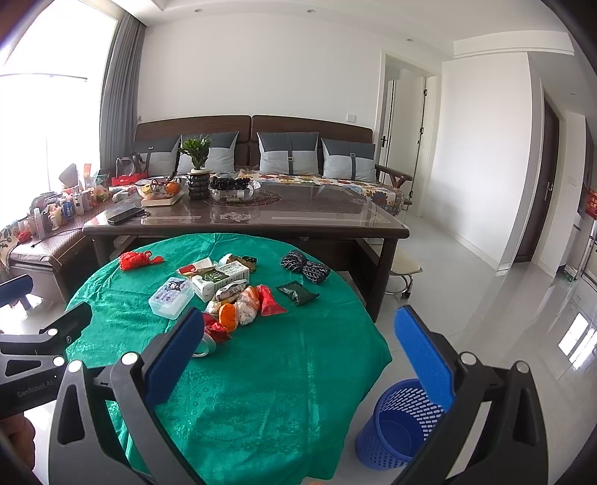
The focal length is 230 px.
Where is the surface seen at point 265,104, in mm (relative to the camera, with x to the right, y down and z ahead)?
(-335, -1468, 2022)

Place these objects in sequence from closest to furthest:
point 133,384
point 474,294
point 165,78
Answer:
point 133,384
point 474,294
point 165,78

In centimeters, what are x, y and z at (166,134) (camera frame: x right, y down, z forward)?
(-136.5, -117.9, 189.6)

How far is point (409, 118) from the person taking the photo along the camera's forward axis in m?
2.686

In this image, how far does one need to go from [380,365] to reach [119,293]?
22.32 inches

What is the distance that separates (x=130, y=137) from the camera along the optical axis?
5.950ft

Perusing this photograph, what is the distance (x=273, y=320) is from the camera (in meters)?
0.410

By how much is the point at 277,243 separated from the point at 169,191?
563 mm

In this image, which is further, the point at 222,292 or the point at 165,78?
the point at 165,78

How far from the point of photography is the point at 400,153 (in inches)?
119.44

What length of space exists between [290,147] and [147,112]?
1697 mm

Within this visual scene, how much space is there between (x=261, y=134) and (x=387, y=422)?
2.318 metres

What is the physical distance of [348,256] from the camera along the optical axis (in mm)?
1239

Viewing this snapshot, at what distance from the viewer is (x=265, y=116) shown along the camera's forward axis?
2.032 metres

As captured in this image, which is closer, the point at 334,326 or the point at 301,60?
the point at 334,326

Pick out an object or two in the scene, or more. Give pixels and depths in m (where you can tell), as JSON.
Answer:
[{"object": "red bag", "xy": [136, 259], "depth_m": 0.487}, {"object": "blue mesh bin", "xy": [401, 424]}, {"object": "black patterned cloth", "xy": [304, 267], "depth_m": 0.534}, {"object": "green-white carton", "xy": [220, 280], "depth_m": 0.439}, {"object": "clear plastic box", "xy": [172, 297]}, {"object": "green cloth", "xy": [280, 373], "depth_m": 0.306}]

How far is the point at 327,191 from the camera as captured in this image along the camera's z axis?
1.279 meters

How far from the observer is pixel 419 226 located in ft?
8.162
